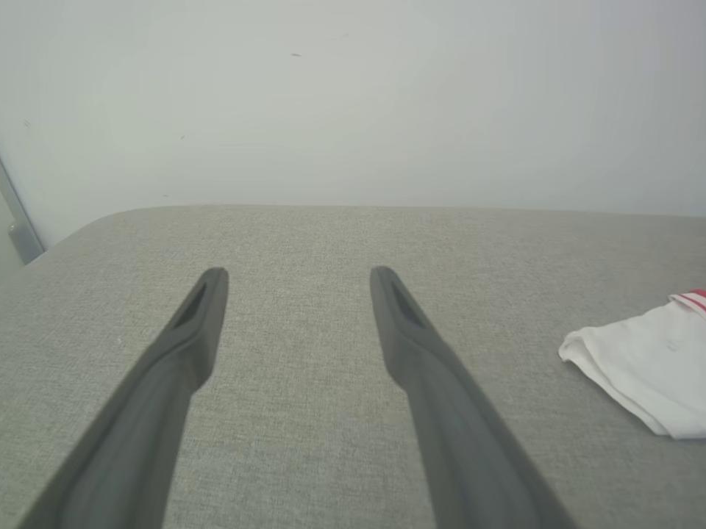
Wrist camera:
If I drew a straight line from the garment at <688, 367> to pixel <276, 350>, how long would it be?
around 25.4 cm

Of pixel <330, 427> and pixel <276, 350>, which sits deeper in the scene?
pixel <276, 350>

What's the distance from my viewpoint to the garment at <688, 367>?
around 23.2 cm

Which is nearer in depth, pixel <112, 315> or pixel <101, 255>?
pixel <112, 315>

